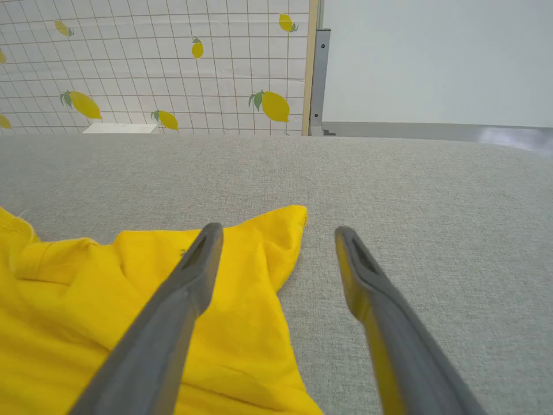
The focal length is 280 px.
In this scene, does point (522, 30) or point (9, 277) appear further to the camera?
point (522, 30)

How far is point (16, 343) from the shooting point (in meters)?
0.14

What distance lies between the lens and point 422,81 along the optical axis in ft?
2.79

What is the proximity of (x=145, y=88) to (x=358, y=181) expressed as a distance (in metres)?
0.70

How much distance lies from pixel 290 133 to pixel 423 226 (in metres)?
0.63

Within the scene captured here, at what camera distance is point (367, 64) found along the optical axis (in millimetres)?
828

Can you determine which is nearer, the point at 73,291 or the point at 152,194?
the point at 73,291

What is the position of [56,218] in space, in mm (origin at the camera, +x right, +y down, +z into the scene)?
(-190, 10, 233)

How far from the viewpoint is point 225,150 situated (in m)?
0.33

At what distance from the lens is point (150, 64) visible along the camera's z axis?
2.314 feet

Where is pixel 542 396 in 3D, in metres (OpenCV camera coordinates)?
(0.143, 0.101, 0.147)

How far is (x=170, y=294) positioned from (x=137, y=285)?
0.377 ft

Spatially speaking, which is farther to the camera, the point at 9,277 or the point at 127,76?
the point at 127,76

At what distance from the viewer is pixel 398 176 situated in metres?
0.29

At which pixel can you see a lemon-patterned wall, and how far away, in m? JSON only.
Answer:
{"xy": [128, 68], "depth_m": 0.713}

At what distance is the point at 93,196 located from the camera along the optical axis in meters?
0.26

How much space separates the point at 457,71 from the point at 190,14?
75.4 cm

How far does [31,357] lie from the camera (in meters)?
0.14
